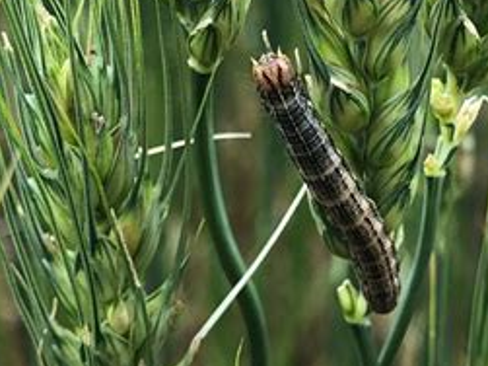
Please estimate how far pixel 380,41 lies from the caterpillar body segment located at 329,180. The actual distance between pixel 380,41 and the caterpillar body segment located at 329,180 is close to 17 mm.
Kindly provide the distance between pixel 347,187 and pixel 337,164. The estimated distance from pixel 337,164 to pixel 347,187 is 3 mm.
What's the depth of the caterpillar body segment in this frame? From the viewpoint of this photo, the caterpillar body segment is 249 mm away.
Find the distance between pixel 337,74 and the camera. The estimated depth of pixel 337,74 from the camera is 251 mm.
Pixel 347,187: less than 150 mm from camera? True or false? false
